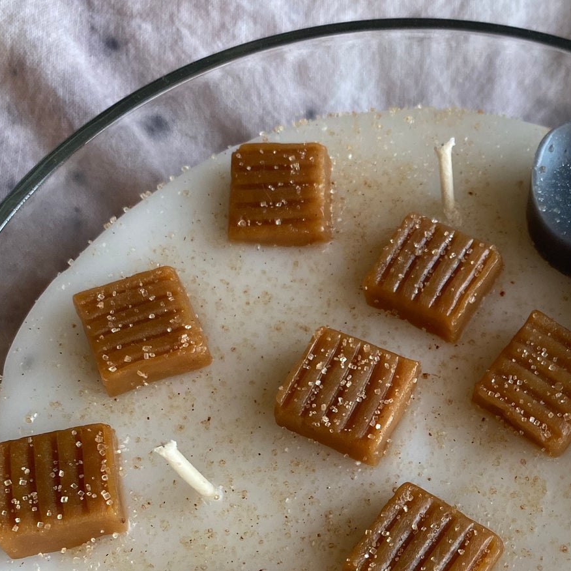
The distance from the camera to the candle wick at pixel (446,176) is 29 cm.
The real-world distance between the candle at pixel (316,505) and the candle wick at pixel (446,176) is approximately 6 cm.
